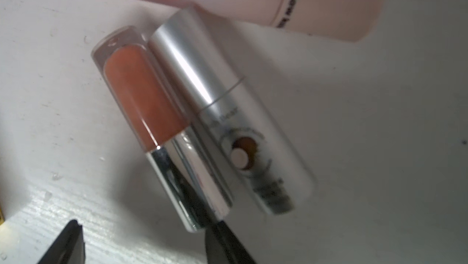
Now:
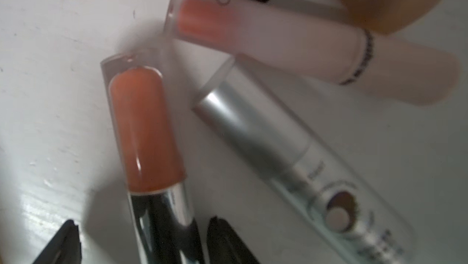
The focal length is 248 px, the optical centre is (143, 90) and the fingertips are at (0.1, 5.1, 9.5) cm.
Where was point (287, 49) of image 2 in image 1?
out of view
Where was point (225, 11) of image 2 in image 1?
out of view
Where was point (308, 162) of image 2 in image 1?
[225, 104]
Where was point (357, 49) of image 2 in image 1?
out of view
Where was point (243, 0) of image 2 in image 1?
out of view
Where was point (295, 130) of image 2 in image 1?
[226, 72]
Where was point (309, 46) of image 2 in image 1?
out of view
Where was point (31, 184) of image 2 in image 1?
[21, 136]
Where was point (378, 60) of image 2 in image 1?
out of view
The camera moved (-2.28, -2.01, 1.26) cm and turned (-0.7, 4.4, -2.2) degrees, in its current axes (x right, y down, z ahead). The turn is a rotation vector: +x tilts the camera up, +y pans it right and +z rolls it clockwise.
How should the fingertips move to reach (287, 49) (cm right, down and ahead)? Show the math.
Same point in image 1: out of view, so can't triangulate
Depth by eye ≈ 8.2 cm
Right of the camera = (x − centre x) × depth / focal length = (287 − 143) × 8.2 / 248 = 4.8 cm
Down from the camera = (y − centre y) × depth / focal length = (49 − 90) × 8.2 / 248 = -1.4 cm
Offset = (right, down, depth) − fingertips = (4.8, -1.4, 8.2) − (0.1, 5.1, 9.5) = (4.7, -6.5, -1.3) cm
Would closing now pinch that exact spot? no
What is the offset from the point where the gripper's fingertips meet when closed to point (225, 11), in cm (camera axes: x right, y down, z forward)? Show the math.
Same point in image 1: out of view, so can't triangulate
Depth by eye ≈ 8.3 cm
Right of the camera ≈ 2.7 cm
Down from the camera ≈ -2.5 cm
Offset = (right, down, depth) − fingertips = (2.7, -2.5, 8.3) − (0.1, 5.1, 9.5) = (2.6, -7.6, -1.2) cm
Would closing now pinch that exact spot? no
